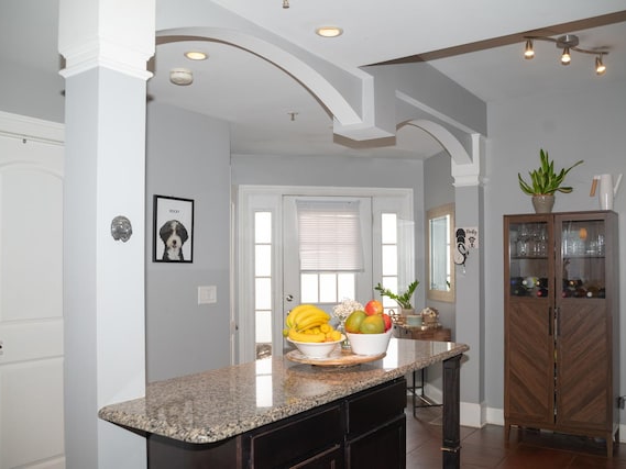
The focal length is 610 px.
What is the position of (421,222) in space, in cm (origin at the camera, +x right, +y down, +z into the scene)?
(123, -14, 687)

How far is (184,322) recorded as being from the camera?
4.56 meters

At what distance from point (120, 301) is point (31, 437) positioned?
229 cm

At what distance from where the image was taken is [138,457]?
222 cm

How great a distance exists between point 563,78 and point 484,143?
0.88m

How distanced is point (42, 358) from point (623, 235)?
14.1 ft

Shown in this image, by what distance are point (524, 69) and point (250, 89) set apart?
2.02m

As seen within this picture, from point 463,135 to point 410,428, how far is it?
2.51 metres

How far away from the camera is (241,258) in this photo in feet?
21.3

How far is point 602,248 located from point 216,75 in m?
3.06

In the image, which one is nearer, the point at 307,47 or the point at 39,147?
the point at 307,47

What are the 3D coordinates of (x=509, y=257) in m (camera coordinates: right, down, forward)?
(1.56, 0.18, 4.81)

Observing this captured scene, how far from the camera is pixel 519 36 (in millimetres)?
3835

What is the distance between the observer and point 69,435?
2.20m

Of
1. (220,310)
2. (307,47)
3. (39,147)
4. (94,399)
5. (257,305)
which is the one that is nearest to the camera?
(94,399)

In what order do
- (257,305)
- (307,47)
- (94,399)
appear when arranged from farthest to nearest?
(257,305) > (307,47) > (94,399)

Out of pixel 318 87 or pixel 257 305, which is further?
pixel 257 305

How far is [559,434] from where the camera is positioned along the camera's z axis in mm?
4858

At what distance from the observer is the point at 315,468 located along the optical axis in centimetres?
228

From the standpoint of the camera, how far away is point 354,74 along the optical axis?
12.1ft

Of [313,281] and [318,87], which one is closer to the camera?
[318,87]

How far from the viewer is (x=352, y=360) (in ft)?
8.62

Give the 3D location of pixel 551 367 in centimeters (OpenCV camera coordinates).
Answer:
(180, 100, 456)
